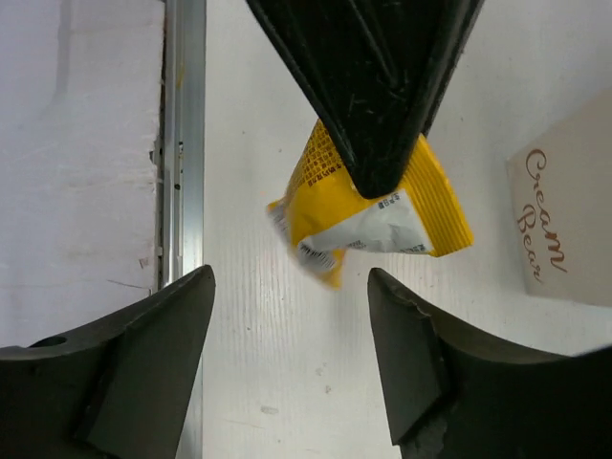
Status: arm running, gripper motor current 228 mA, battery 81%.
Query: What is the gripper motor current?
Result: The gripper motor current is 228 mA.
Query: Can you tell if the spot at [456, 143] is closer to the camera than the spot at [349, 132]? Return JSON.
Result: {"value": false}
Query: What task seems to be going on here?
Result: A gripper seems to be picking up or moving a small packet.
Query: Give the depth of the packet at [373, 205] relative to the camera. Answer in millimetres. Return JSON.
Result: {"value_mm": 123}
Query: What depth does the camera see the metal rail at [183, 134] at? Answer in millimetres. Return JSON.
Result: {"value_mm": 342}
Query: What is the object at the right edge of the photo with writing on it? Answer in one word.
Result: Box
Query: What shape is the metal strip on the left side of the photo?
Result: It is long, straight and narrow.
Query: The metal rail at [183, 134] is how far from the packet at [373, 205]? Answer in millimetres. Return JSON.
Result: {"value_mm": 270}
